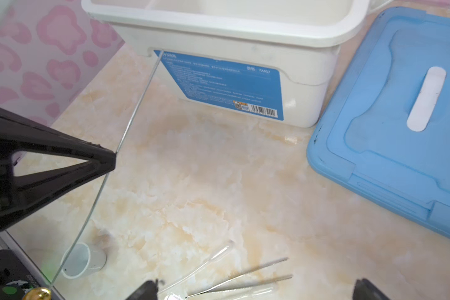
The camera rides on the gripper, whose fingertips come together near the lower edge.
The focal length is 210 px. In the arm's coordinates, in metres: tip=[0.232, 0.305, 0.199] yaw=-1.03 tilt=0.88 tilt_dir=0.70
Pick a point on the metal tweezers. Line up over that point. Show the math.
Metal tweezers: pixel (213, 289)
Spot straight below the gripper: (280, 276)
Offset right in the picture ≈ -0.088 m
Offset up in the picture ≈ -0.015 m
Picture right, in the arm's axes = (cos(yaw), sin(yaw)) = (cos(-1.03), sin(-1.03)) = (0.515, -0.857)
Picture up, in the arm's axes = (-sin(yaw), cos(yaw)) = (0.857, 0.515)
Move = offset right × picture right + offset up × picture up = -0.088 × (0.515, -0.857) + (-0.015) × (0.857, 0.515) = (-0.058, 0.068) m
New position = tip + move = (0.232, 0.305) + (-0.058, 0.068) = (0.174, 0.373) m
Length of the move = √((-0.058)² + 0.068²) = 0.089 m
Lined up before the move (within 0.02 m)? 0.089 ≥ 0.02, so no
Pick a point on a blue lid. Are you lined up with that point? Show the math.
Blue lid: pixel (442, 175)
Spot straight below the gripper: (280, 276)
Offset right in the picture ≈ 0.209 m
Offset up in the picture ≈ 0.110 m
Picture right, in the arm's axes = (cos(yaw), sin(yaw)) = (cos(-1.03), sin(-1.03)) = (0.515, -0.857)
Picture up, in the arm's axes = (-sin(yaw), cos(yaw)) = (0.857, 0.515)
Move = offset right × picture right + offset up × picture up = 0.209 × (0.515, -0.857) + 0.110 × (0.857, 0.515) = (0.202, -0.122) m
New position = tip + move = (0.232, 0.305) + (0.202, -0.122) = (0.434, 0.183) m
Length of the move = √(0.202² + (-0.122)²) = 0.236 m
Lined up (within 0.02 m)? 0.236 ≥ 0.02, so no
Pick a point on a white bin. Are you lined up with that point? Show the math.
White bin: pixel (245, 53)
Spot straight below the gripper: (280, 276)
Offset right in the picture ≈ -0.018 m
Offset up in the picture ≈ 0.208 m
Picture right, in the arm's axes = (cos(yaw), sin(yaw)) = (cos(-1.03), sin(-1.03)) = (0.515, -0.857)
Picture up, in the arm's axes = (-sin(yaw), cos(yaw)) = (0.857, 0.515)
Move = offset right × picture right + offset up × picture up = -0.018 × (0.515, -0.857) + 0.208 × (0.857, 0.515) = (0.169, 0.123) m
New position = tip + move = (0.232, 0.305) + (0.169, 0.123) = (0.401, 0.428) m
Length of the move = √(0.169² + 0.123²) = 0.209 m
Lined up (within 0.02 m)? 0.209 ≥ 0.02, so no
